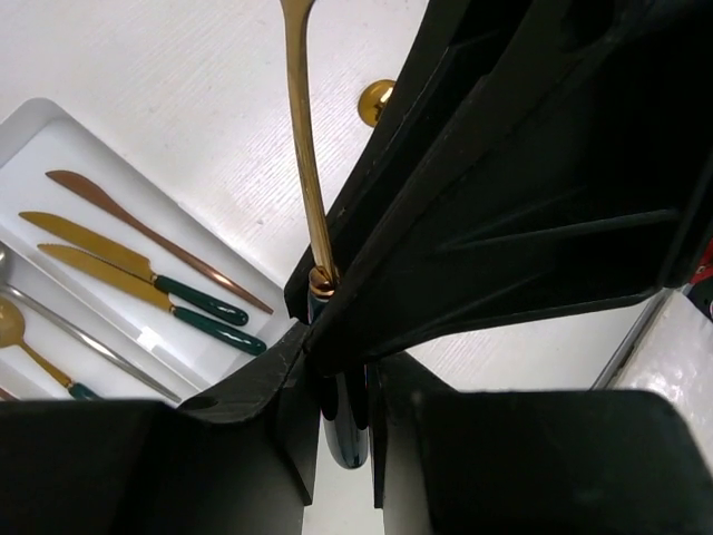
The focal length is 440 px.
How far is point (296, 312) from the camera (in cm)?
10.9
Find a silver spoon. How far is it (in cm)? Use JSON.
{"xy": [6, 289], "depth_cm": 33.4}
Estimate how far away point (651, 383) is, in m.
0.466
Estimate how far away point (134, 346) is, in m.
0.355
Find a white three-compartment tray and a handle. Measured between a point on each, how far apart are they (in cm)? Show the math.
White three-compartment tray: at (42, 139), depth ~ 34.8 cm
Handle: at (216, 307), depth ~ 36.5 cm
Offset across the image ~ 19.2 cm
Depth offset = 36.5 - 34.8 = 1.7 cm
Distance = sqrt(offset across the image**2 + depth offset**2) = sqrt(19.2**2 + 1.7**2) = 19.3 cm
